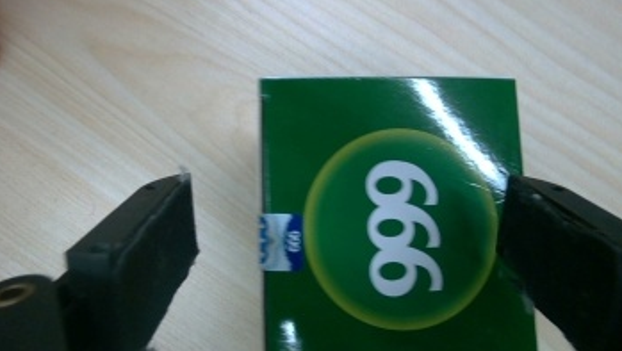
foreground pick, the green box at (398, 239) vs the spot at pixel (619, 34):
green box at (398, 239)
the spot at pixel (25, 138) z distance from camera (inches):
6.8
the spot at pixel (157, 344) camera depth (inches):
6.7
the spot at pixel (127, 173) distance from lens (inches):
6.9
the spot at pixel (451, 280) distance to camera (inches):
4.1
range to the spot at pixel (564, 41) (inches):
7.7
